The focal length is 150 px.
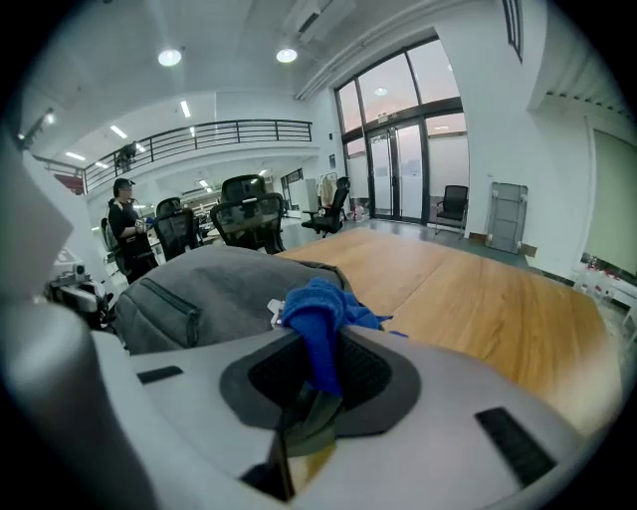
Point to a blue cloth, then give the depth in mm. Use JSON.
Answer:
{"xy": [318, 317], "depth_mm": 95}

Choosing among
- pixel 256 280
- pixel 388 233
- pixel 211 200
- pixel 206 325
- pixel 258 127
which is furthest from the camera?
pixel 211 200

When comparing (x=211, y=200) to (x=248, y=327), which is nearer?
(x=248, y=327)

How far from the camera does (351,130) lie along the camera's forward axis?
3.905 m

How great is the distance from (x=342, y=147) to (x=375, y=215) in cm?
252.9

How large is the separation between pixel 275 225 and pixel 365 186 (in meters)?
4.059

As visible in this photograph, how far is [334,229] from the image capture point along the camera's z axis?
2.255 metres

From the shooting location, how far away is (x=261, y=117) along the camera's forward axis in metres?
3.822

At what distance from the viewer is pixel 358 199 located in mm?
4771

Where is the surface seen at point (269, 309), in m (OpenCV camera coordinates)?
(-0.060, 0.070, 0.168)

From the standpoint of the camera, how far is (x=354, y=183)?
4.691 meters

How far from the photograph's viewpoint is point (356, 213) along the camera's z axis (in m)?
4.333

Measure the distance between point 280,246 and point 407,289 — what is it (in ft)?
3.701

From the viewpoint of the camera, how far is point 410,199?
332.5 cm

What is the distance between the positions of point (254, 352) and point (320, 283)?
0.214 ft

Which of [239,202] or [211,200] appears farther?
[211,200]

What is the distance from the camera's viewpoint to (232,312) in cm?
13.9

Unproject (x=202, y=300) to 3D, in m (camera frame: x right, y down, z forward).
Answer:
(-0.126, 0.054, 0.134)
